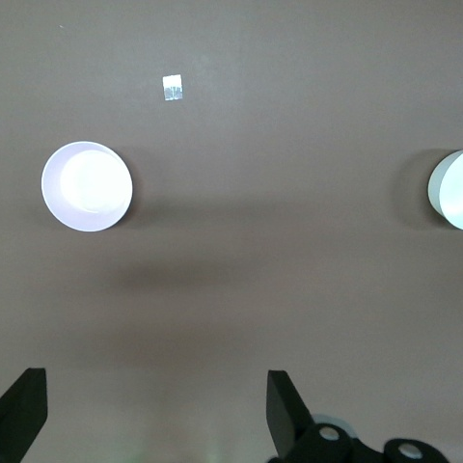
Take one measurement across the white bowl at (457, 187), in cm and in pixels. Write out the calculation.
Actual size ≈ 10.5 cm
Opposite edges: (457, 151), (457, 228)
Size in pixels = 228 − 151 = 77 px
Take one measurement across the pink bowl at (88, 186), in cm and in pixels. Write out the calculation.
Actual size ≈ 12.2 cm
Opposite edges: (87, 142), (87, 231)
Size in pixels = 231 − 142 = 89 px
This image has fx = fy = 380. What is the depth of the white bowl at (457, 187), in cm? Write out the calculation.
Distance from the camera = focal length × actual size ÷ size in pixels = 380 × 10.5 ÷ 77 = 51.8 cm
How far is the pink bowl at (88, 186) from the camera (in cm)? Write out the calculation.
Distance from the camera = focal length × actual size ÷ size in pixels = 380 × 12.2 ÷ 89 = 52.1 cm
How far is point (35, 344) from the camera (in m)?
0.598
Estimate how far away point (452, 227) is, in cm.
55.1
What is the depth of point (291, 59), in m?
0.491
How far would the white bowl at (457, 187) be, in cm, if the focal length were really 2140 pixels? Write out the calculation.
Distance from the camera = focal length × actual size ÷ size in pixels = 2140 × 10.5 ÷ 77 = 291.8 cm
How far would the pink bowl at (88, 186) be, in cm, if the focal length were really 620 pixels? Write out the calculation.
Distance from the camera = focal length × actual size ÷ size in pixels = 620 × 12.2 ÷ 89 = 85.0 cm
